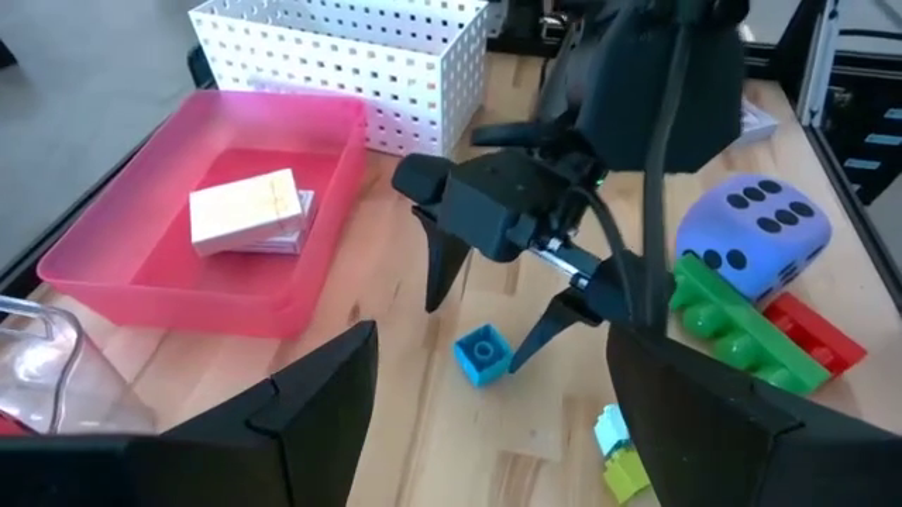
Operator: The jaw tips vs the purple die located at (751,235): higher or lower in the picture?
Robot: lower
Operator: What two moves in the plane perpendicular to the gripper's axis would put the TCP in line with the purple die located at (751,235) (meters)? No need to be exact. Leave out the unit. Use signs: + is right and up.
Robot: 0.21, -0.04
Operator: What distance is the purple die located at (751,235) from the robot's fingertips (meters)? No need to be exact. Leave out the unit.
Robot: 0.30
